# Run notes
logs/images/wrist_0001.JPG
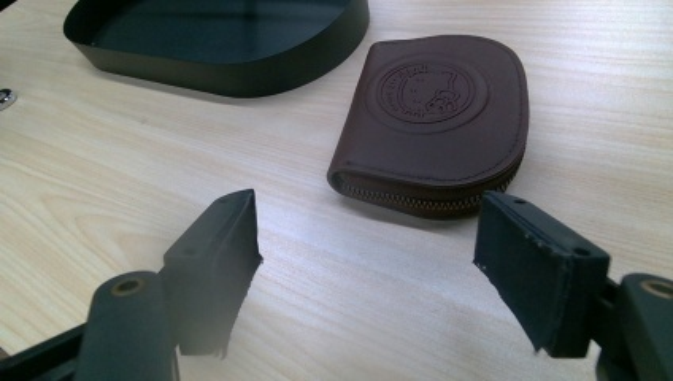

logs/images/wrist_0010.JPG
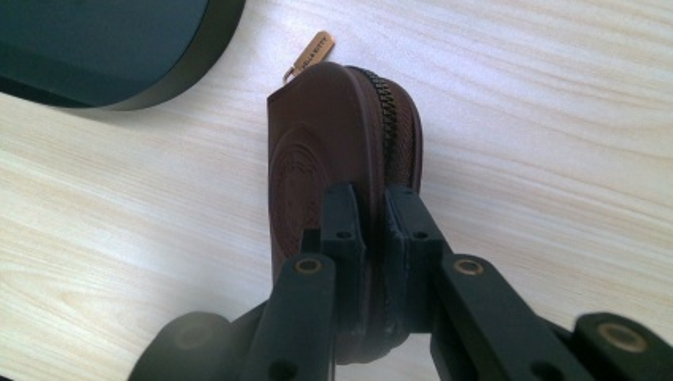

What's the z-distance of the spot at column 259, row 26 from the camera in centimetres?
16.9 centimetres

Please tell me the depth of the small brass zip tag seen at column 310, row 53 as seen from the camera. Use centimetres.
16.8 centimetres

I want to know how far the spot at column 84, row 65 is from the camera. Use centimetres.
18.0 centimetres

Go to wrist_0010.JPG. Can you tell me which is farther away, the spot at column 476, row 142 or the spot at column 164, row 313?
the spot at column 164, row 313

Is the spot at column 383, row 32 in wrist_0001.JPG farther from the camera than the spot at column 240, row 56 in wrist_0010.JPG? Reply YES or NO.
YES

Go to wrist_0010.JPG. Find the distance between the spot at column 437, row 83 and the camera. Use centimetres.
16.6 centimetres

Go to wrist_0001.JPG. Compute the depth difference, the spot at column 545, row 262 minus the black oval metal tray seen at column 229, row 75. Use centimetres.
-15.8 centimetres

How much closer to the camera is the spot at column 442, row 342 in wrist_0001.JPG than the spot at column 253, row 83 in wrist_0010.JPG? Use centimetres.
4.0 centimetres

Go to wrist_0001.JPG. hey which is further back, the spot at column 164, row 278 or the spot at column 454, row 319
the spot at column 454, row 319

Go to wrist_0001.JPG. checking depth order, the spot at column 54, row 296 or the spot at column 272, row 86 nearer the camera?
the spot at column 54, row 296

